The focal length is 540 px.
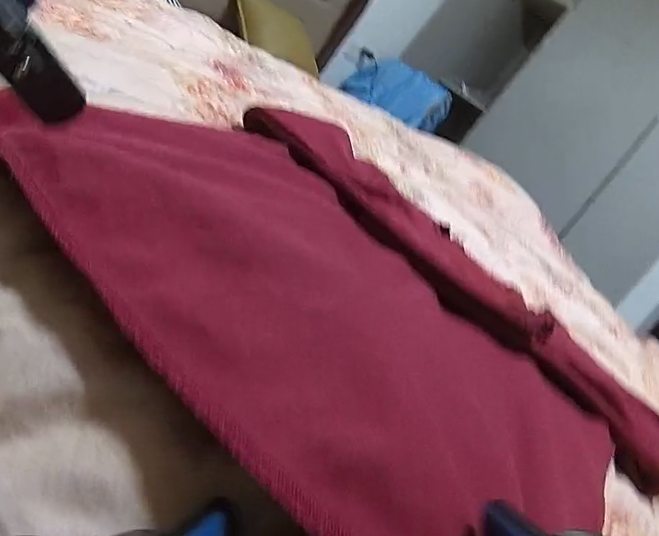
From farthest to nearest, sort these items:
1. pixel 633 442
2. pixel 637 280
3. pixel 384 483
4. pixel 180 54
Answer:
pixel 637 280 > pixel 180 54 > pixel 633 442 > pixel 384 483

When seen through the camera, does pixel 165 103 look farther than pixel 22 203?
Yes

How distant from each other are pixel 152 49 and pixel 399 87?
2407 mm

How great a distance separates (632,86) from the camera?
2615 mm

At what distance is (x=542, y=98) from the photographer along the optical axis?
9.530ft

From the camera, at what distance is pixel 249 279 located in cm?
22.0

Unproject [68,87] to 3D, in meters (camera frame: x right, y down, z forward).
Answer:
(-0.087, -0.064, 0.160)

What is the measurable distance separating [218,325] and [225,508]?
0.073 metres

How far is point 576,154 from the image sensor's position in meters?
2.786

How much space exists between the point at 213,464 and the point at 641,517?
0.322m

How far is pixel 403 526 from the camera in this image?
141 mm

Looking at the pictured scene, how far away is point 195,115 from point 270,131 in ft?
0.278

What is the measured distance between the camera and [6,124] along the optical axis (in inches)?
8.64

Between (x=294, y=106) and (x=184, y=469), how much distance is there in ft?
2.531

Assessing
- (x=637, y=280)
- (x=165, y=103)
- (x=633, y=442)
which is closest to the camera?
(x=633, y=442)

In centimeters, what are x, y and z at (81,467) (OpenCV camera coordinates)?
(-7.1, 5.3, 13.4)

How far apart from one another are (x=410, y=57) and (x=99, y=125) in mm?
3101

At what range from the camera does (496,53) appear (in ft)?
11.465

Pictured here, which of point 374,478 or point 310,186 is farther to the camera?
point 310,186

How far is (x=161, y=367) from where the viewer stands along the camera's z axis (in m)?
0.162

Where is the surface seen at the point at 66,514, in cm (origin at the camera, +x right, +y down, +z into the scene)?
(-7.2, 6.2, 12.1)

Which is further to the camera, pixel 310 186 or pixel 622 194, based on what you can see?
pixel 622 194

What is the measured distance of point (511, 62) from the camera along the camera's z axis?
11.958ft
